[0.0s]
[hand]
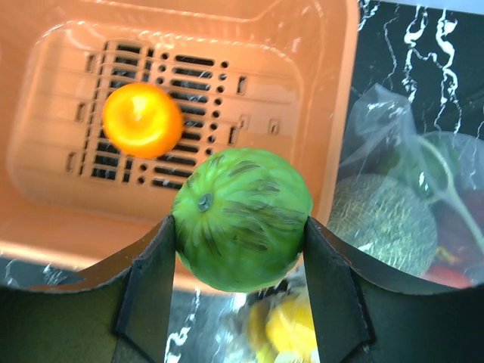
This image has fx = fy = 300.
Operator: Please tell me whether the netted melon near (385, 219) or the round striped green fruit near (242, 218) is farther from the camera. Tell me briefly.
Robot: Looks like the netted melon.
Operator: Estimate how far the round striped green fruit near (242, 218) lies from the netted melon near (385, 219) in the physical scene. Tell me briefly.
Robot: Around 176 mm.
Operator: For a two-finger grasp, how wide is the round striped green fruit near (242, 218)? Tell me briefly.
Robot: Best guess: 64 mm.
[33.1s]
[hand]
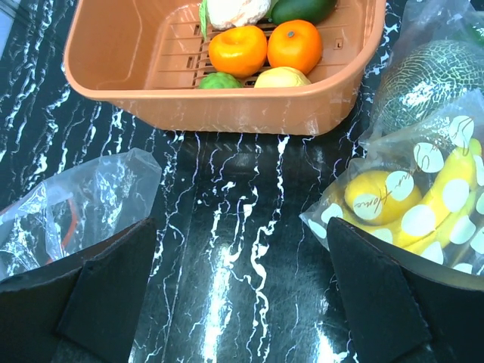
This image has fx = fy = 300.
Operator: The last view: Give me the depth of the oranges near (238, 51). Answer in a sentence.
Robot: Its depth is about 410 mm.
